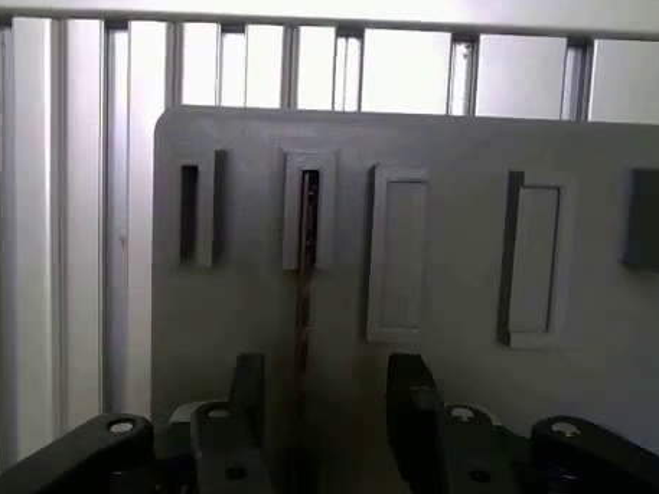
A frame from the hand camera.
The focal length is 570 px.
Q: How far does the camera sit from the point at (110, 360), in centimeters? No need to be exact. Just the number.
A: 20
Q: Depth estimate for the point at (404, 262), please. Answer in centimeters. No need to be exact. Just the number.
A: 19
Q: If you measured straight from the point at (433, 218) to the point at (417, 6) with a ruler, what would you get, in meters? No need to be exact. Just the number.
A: 0.07
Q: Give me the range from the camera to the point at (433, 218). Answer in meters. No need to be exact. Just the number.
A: 0.19
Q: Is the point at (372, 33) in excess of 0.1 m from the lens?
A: yes
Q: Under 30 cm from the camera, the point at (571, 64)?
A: yes
